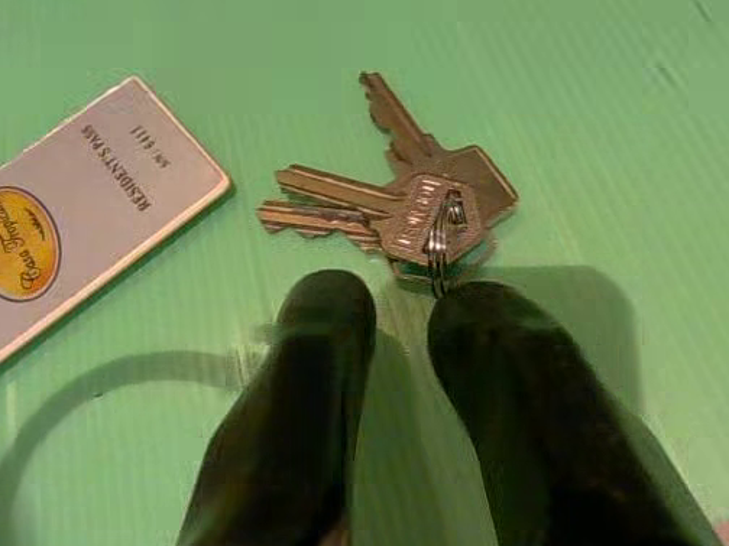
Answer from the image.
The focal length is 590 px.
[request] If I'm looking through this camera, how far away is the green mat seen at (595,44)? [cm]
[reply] Looks like 13.3 centimetres.
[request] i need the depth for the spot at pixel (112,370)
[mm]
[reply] About 120 millimetres.
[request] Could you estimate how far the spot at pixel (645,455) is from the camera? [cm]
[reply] 6.5 centimetres, roughly.
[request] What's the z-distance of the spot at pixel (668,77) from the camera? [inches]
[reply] It's roughly 5.0 inches from the lens.
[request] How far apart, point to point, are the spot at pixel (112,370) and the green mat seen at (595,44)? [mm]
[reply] My estimate is 128 millimetres.
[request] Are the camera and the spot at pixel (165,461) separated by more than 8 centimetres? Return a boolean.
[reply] True
